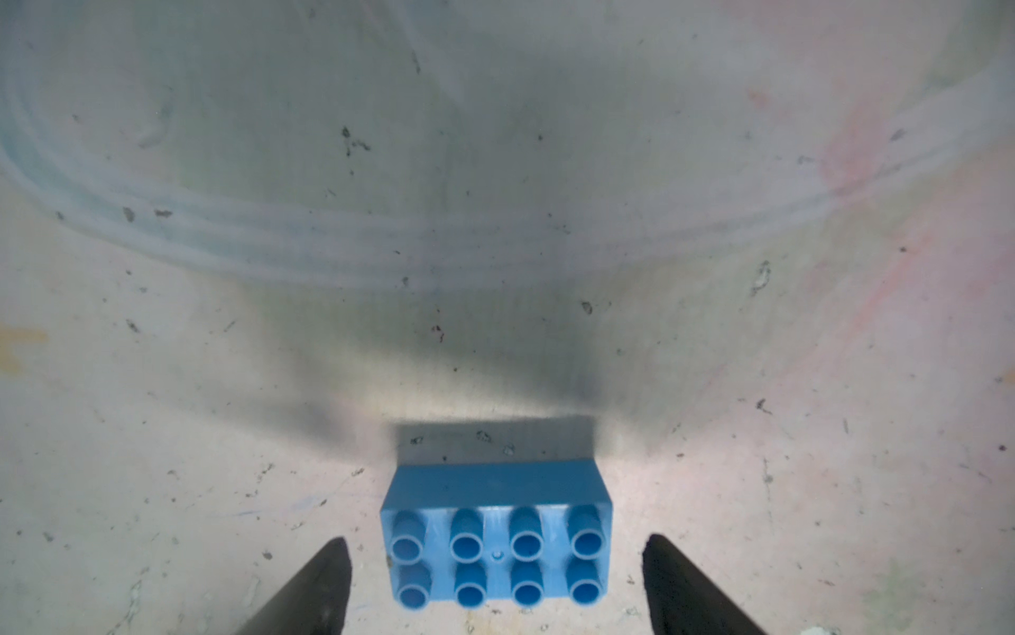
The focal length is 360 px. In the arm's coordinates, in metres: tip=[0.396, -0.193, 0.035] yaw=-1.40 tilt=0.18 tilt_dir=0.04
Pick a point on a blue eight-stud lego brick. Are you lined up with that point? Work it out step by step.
Blue eight-stud lego brick: pixel (497, 549)
Spot straight below the gripper: (496, 526)
Error right in the image ≈ 0.001 m
Error up in the image ≈ -0.008 m
Image right, in the arm's axes = (cos(yaw), sin(yaw)) = (cos(-1.40), sin(-1.40)) = (0.170, -0.985)
Image up, in the arm's axes = (-sin(yaw), cos(yaw)) = (0.985, 0.170)
Move = error right × image right + error up × image up = 0.001 × (0.170, -0.985) + (-0.008) × (0.985, 0.170) = (-0.008, -0.002) m
Target = tip + move = (0.396, -0.193) + (-0.008, -0.002) = (0.388, -0.195) m
Distance to move = √((-0.008)² + (-0.002)²) = 0.008 m
Lined up (within 0.02 m)? 0.008 < 0.02, so yes
